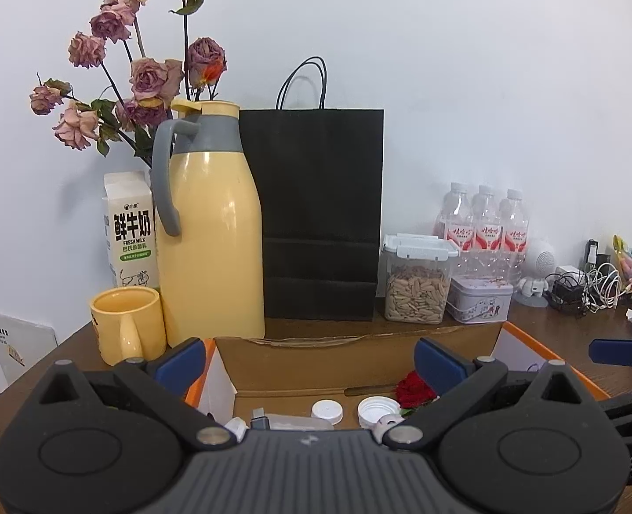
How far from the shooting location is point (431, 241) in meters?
0.53

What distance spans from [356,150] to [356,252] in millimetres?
153

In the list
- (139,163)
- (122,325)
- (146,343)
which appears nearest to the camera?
(122,325)

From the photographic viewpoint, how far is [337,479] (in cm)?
4.7

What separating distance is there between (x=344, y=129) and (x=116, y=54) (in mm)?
546

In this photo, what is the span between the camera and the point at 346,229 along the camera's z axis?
0.49m

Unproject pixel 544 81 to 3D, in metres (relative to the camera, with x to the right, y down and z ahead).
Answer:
(0.508, -0.388, 0.517)

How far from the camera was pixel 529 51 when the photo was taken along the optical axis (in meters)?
0.50

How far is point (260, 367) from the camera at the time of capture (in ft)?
1.02

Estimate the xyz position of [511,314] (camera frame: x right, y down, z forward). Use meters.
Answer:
(0.367, 0.107, 0.532)

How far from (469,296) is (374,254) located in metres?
0.17

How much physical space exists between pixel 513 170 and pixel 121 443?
2.354 feet

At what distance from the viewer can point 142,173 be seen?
464 millimetres

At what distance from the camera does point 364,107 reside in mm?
553

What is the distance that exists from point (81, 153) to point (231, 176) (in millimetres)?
498

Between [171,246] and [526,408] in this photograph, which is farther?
[171,246]

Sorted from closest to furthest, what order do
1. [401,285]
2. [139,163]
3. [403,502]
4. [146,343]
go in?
[403,502], [146,343], [401,285], [139,163]

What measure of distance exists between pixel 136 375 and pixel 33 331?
99.9cm

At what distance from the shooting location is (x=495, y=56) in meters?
0.51

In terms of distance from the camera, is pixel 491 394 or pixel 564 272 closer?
pixel 491 394

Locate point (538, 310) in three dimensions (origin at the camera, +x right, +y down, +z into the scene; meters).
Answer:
(0.452, 0.107, 0.549)

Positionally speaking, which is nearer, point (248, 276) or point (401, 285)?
point (248, 276)

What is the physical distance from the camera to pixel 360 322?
1.685ft
